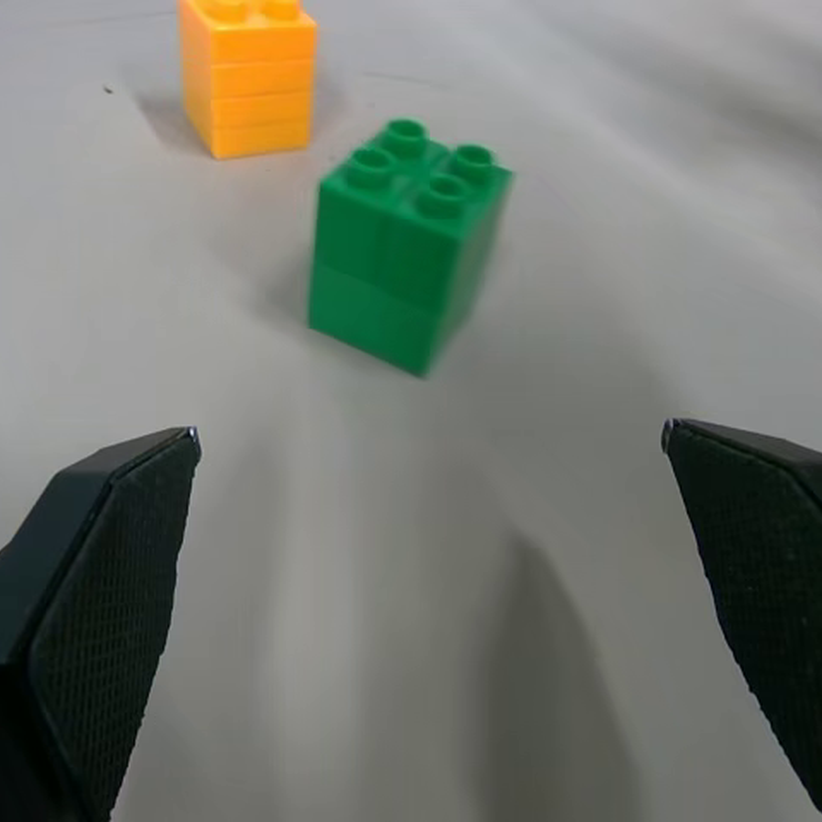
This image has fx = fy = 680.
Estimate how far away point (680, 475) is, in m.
0.10
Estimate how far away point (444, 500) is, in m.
0.13
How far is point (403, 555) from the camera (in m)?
0.12
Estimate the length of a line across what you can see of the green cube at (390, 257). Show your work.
Physical size ≈ 4.9 cm
Endpoints: (356, 346), (436, 141)
Apparent size = √((436 - 356)² + (346 - 141)²) = 220 px
